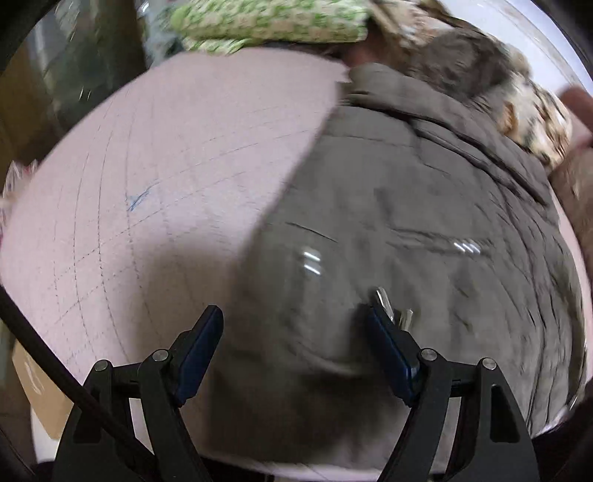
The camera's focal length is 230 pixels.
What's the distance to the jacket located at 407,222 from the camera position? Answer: 14.9 centimetres.
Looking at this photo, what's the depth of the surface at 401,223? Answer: 14.8 centimetres.
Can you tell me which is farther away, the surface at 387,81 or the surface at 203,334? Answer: The surface at 387,81.
